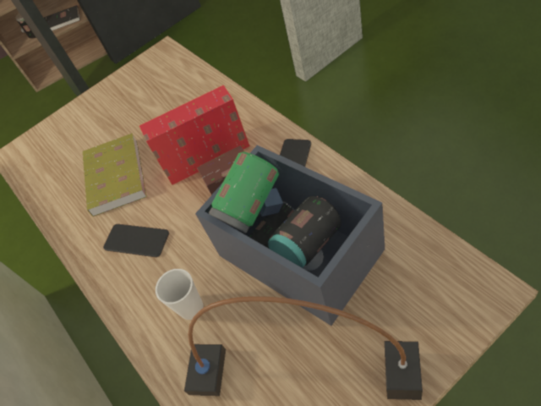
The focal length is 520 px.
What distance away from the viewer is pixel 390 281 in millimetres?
1038

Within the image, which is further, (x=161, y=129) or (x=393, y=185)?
(x=393, y=185)

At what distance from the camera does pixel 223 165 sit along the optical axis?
121.3 centimetres

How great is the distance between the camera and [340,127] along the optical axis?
216.3 cm

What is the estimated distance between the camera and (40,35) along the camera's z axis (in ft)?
7.30

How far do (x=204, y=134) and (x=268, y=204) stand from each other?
273 millimetres

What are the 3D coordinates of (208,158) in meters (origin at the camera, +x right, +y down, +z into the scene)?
(-0.155, -0.110, 1.295)

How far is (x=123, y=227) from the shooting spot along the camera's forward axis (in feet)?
4.10

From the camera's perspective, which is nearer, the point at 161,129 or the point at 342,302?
the point at 342,302

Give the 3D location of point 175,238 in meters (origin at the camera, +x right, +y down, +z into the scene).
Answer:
(-0.221, 0.082, 1.210)

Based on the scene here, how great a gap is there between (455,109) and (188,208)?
51.83 inches

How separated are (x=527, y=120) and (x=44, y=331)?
1.86 m

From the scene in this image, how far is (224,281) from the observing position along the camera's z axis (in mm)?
1117

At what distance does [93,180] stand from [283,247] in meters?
0.61

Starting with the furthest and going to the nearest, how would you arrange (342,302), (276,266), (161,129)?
(161,129)
(342,302)
(276,266)

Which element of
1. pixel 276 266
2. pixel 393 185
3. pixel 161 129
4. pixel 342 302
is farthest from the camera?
pixel 393 185

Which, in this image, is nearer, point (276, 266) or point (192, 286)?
point (276, 266)

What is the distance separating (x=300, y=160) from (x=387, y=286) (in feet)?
1.26

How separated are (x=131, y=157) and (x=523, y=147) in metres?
1.42

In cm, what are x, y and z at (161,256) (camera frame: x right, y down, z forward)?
(-24.8, 12.3, 118.8)

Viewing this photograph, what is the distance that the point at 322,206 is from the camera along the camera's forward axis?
1.01 metres

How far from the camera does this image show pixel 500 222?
69.49 inches

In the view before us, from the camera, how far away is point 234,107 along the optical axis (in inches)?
47.90
